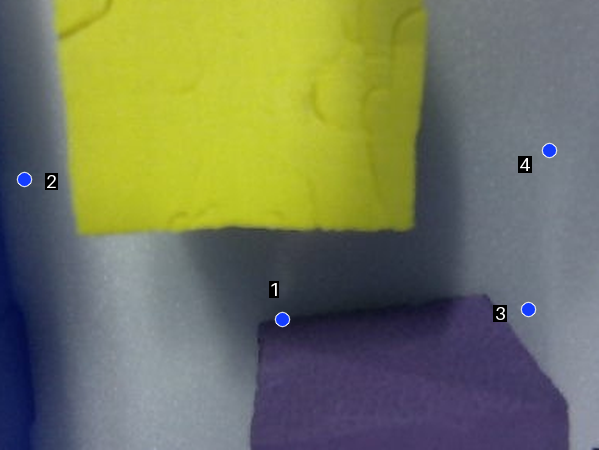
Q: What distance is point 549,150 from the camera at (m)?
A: Roughly 0.178 m
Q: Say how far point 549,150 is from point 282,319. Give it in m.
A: Roughly 0.081 m
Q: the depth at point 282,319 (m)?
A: Roughly 0.189 m
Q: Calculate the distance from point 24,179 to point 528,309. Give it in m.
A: Roughly 0.133 m
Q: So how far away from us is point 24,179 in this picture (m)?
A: Roughly 0.181 m
